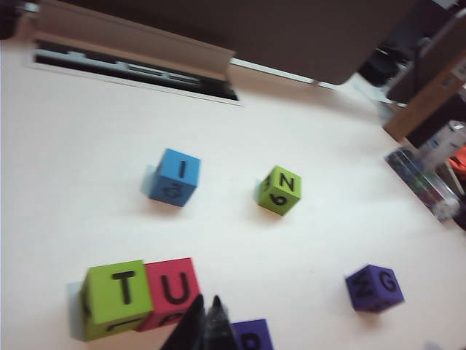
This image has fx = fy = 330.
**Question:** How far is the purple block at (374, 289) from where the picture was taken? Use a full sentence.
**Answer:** The purple block at (374, 289) appears at a camera distance of 0.461 metres.

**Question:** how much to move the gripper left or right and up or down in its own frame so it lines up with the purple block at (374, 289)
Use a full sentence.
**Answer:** The alignment correction needed for the purple block at (374, 289) in the gripper's frame is 0.194 metres to the right and 0.282 metres down.

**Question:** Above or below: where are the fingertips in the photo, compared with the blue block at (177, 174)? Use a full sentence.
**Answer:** The fingertips appear below the blue block at (177, 174) in the photo.

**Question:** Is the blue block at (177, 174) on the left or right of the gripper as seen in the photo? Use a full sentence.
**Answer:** To line up with the blue block at (177, 174), the gripper must shift left.

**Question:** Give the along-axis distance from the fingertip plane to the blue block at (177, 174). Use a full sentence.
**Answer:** Looking down the gripper's axis, the fingertips are behind the blue block at (177, 174) by 0.304 metres.

